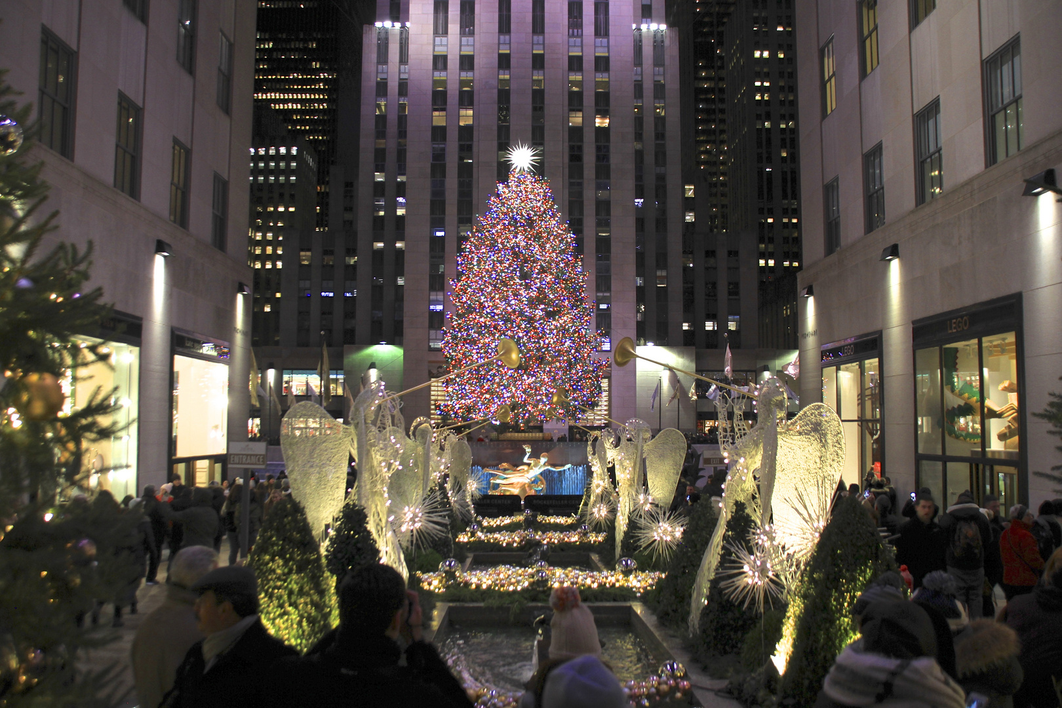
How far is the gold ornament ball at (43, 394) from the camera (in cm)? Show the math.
Endpoints: (39, 372), (39, 422)
True size ~ 17.6 cm
Size in the image = 422 - 372 = 50 px
Focal length ~ 760 px
Distance from the camera = focal length * true size / size in the image = 760 * 17.6 / 50 = 267.5 cm
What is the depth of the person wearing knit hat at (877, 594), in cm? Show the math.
Endpoints: (851, 613), (903, 579)
True size ~ 27.3 cm
Size in the image = sqrt((903 - 851)**2 + (613 - 579)**2) = 62 px
Distance from the camera = focal length * true size / size in the image = 760 * 27.3 / 62 = 334.6 cm
